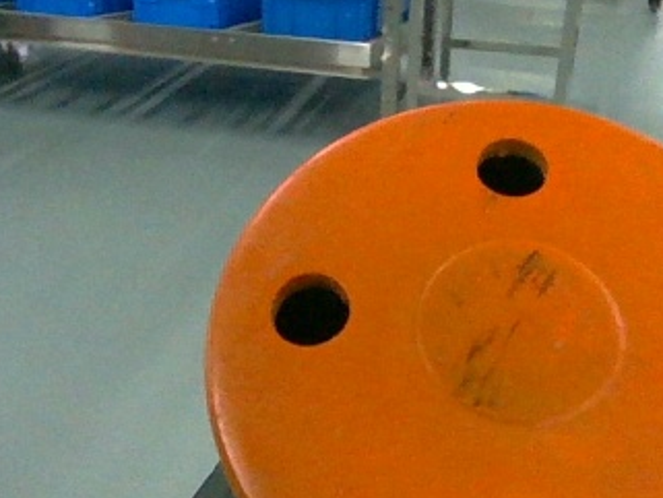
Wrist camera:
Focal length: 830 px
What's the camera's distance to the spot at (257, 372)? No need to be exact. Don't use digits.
three inches
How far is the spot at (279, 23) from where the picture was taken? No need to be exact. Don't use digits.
ninety-eight inches
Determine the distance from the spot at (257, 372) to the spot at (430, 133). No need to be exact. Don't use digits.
one inch
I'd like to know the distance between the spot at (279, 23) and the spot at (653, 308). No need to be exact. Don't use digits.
one hundred inches
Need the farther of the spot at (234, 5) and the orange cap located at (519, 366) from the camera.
the spot at (234, 5)
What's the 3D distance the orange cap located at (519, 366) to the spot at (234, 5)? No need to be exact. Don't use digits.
one hundred six inches
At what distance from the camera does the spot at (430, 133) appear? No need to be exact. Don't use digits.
three inches
